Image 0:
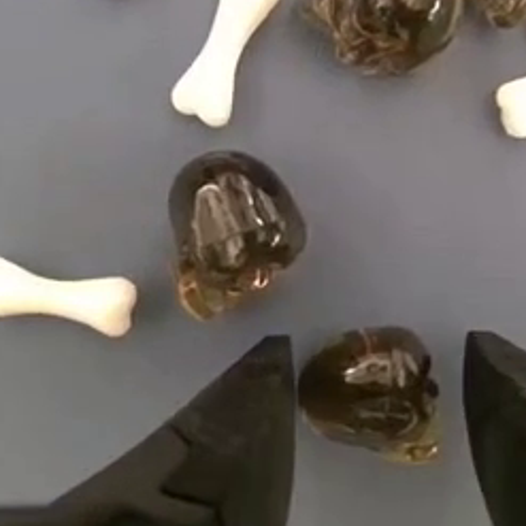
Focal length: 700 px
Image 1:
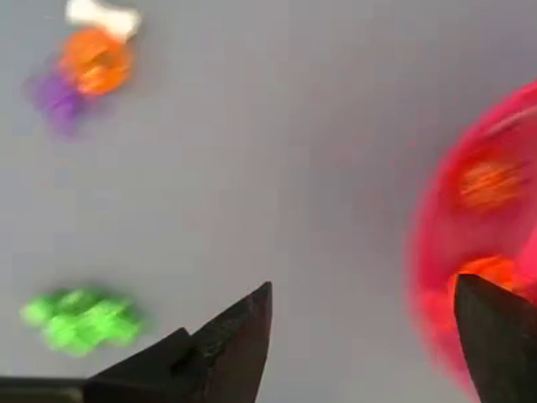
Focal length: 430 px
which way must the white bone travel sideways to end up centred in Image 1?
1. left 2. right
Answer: 2. right
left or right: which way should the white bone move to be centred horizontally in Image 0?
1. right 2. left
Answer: 1. right
